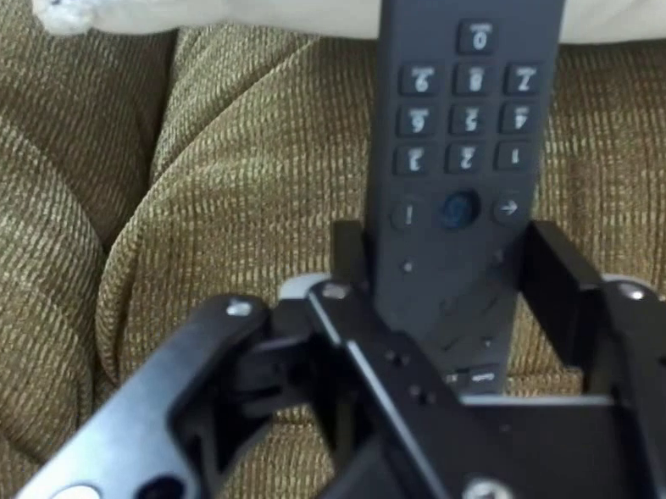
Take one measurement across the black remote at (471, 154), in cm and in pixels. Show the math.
Physical size ~ 4.3 cm
Edge pixels: (372, 139), (539, 165)
Size in the image = sqrt((539 - 372)**2 + (165 - 139)**2) = 169 px
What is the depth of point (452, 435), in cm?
7.8
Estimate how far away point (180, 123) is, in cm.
33.6
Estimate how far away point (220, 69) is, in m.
0.34
